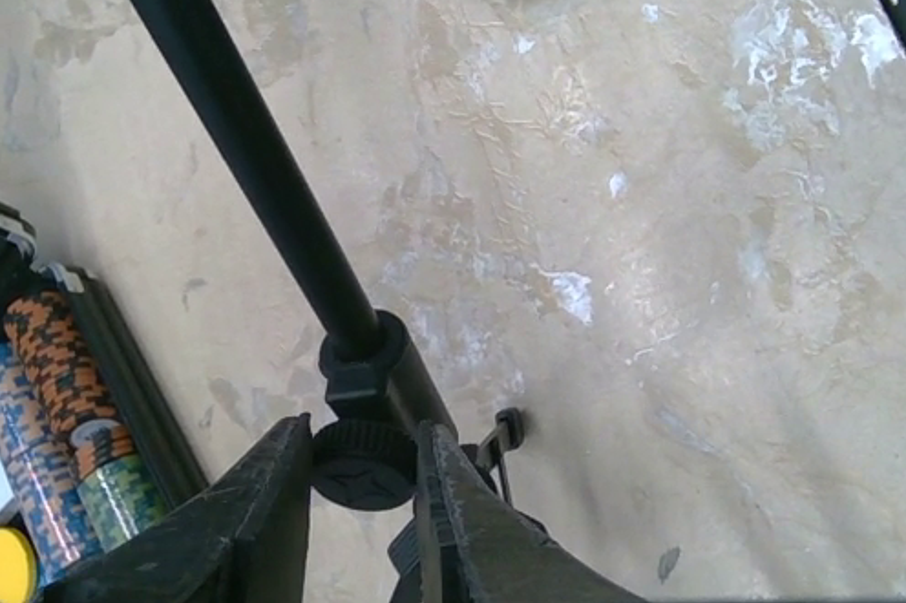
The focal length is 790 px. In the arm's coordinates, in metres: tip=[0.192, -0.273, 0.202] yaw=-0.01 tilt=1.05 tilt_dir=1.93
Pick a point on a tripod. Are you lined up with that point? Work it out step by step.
Tripod: pixel (360, 362)
Where the gripper would land if lowered straight down: (364, 442)
Gap right in the image: about -0.003 m
Gap up in the image: about 0.016 m
Image right, in the arm's axes = (cos(yaw), sin(yaw)) = (cos(-0.01), sin(-0.01)) = (1.000, -0.010)
Image up, in the arm's axes = (-sin(yaw), cos(yaw)) = (0.010, 1.000)
Move = gap right * image right + gap up * image up = -0.003 * (1.000, -0.010) + 0.016 * (0.010, 1.000) = (-0.003, 0.016) m
Target = tip + move = (0.192, -0.273) + (-0.003, 0.016) = (0.189, -0.257) m
Length of the move = sqrt((-0.003)^2 + 0.016^2) = 0.016 m
Lined up (within 0.02 m)? 0.016 < 0.02, so yes
